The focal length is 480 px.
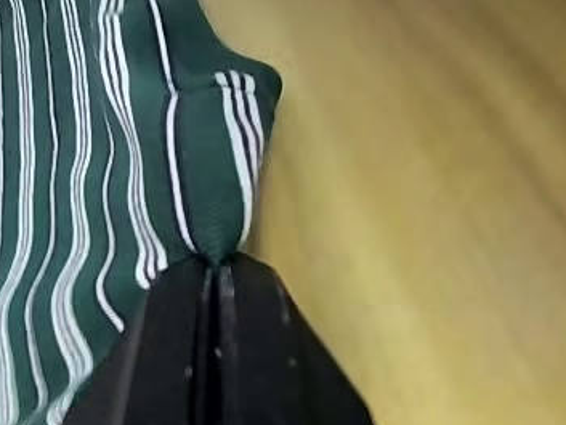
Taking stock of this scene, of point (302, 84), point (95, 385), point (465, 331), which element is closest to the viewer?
point (95, 385)

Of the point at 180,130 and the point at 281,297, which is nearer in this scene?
the point at 281,297

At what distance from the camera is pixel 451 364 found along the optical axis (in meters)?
0.110

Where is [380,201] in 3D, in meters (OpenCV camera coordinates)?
(0.024, -0.003, 0.127)

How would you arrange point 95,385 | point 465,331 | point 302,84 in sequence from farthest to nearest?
1. point 302,84
2. point 465,331
3. point 95,385

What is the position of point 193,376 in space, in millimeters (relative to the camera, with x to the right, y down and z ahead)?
(-12, 21, 63)

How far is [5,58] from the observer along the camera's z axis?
20.7 centimetres

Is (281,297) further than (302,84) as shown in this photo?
No

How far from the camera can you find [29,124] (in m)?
0.180

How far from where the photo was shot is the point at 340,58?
146mm

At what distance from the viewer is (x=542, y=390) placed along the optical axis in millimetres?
103

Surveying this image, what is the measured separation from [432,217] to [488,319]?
0.025 metres

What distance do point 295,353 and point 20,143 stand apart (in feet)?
0.529

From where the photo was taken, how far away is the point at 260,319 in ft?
0.235

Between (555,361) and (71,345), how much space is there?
11.1 centimetres

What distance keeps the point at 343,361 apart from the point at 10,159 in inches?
5.84

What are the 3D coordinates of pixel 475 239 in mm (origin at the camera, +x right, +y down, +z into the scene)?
(42, 6, 117)

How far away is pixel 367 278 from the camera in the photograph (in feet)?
0.399

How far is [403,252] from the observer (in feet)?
0.397

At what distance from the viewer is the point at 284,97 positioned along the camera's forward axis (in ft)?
0.489

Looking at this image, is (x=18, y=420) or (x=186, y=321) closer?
(x=186, y=321)

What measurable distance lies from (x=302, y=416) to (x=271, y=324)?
0.58 inches

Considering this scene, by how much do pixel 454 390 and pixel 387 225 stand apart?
0.038 m
